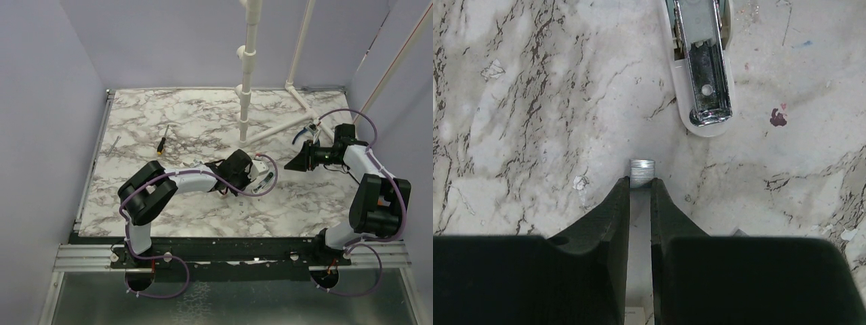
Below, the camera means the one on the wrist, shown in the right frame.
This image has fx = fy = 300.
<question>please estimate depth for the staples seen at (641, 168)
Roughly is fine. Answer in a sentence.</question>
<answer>That's 148mm.</answer>
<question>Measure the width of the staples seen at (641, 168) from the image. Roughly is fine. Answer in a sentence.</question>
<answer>It measures about 12mm.</answer>
